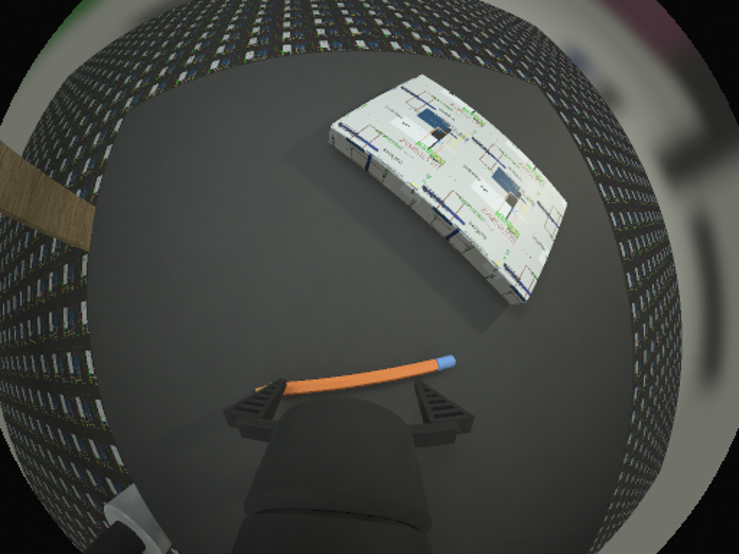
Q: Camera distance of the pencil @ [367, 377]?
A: 154 mm
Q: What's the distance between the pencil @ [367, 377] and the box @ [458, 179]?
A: 161 mm
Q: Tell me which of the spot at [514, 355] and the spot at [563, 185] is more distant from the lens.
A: the spot at [563, 185]
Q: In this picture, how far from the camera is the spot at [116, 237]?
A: 146 mm
